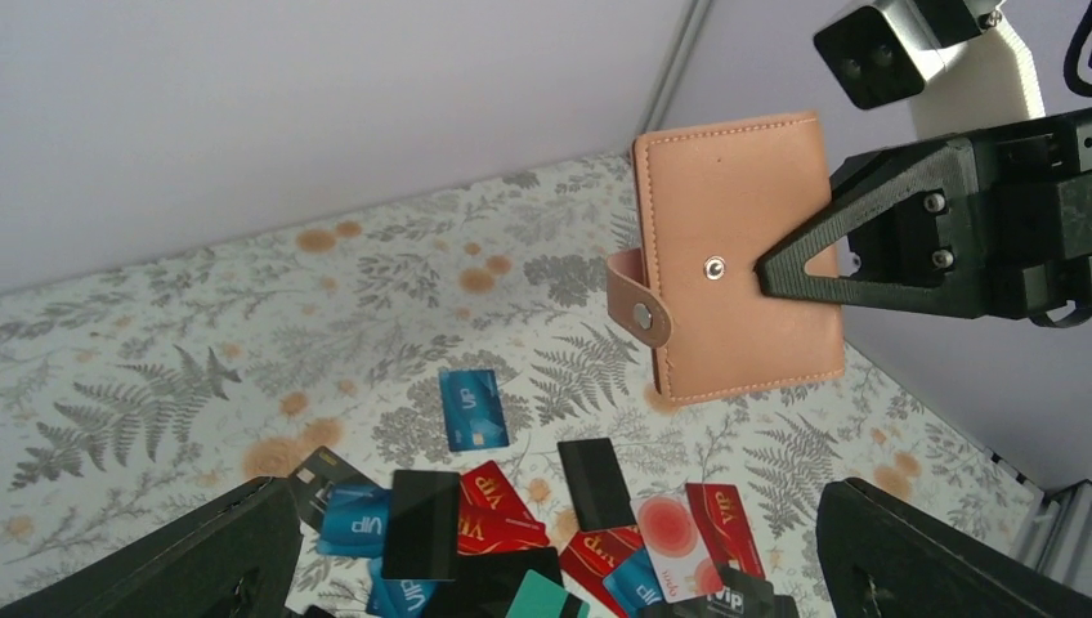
(1) Which side should I shove the blue VIP card at (358, 507) from, left or right, so it slides out of the frame across the more distant side edge?
Solution: left
(2) Does dragging the tan card holder at (733, 183) rightward take it away from the middle of the image?
Solution: yes
(3) Would the centre of the photo get closer to the blue VIP card at (358, 507) if the blue VIP card at (358, 507) were nudged slightly leftward?
Solution: no
(4) Does the tan card holder at (733, 183) fall inside the right half of the frame?
Solution: yes
